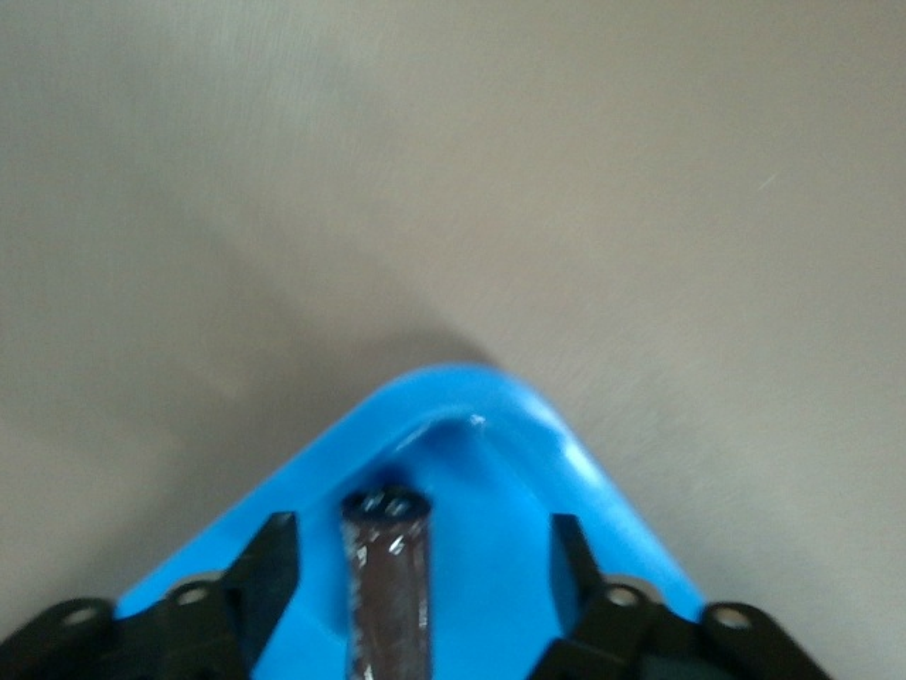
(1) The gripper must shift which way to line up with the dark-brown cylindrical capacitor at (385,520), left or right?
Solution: left
